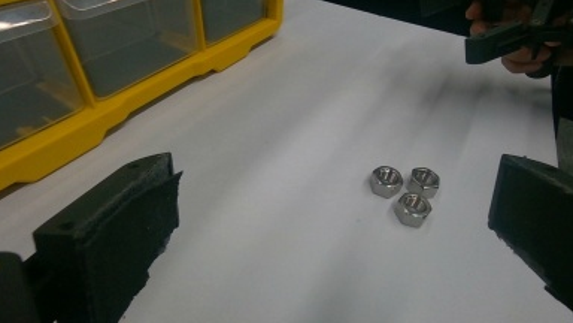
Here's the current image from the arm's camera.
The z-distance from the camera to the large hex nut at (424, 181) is 24 cm.
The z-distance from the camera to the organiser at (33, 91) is 21 cm.
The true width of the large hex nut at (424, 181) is 2 cm.
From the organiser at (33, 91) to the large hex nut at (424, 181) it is 28 cm.
